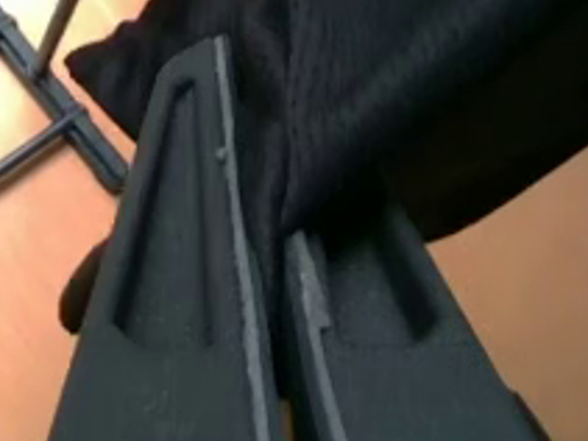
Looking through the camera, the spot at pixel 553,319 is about one thousand four hundred twenty-nine millimetres away.
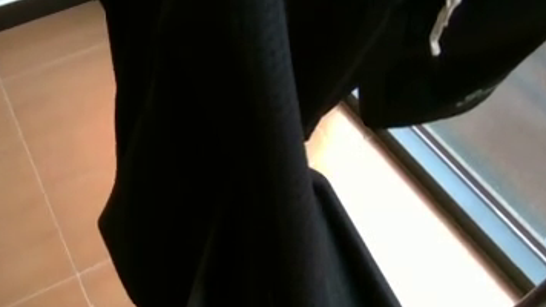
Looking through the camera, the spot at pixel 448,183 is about one thousand three hundred thirty-four millimetres away.
